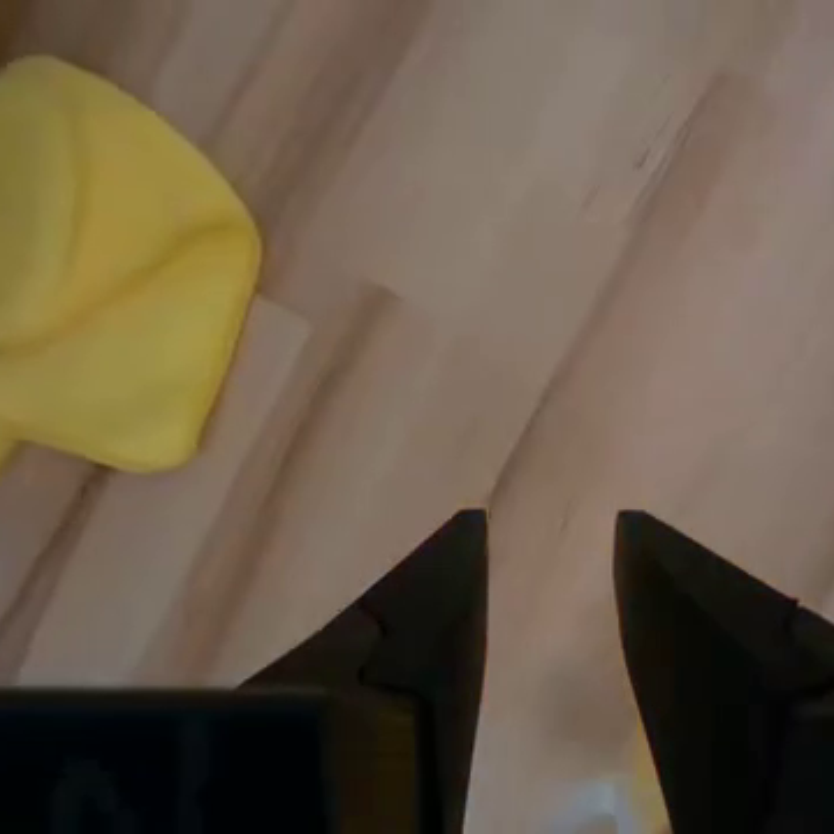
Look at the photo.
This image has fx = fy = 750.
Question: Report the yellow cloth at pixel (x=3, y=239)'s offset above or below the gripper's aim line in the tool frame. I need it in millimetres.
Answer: up: 27 mm

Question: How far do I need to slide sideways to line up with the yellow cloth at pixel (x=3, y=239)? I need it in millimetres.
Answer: left: 188 mm

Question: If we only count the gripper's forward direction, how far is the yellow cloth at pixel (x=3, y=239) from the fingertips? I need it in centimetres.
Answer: 17.9 cm

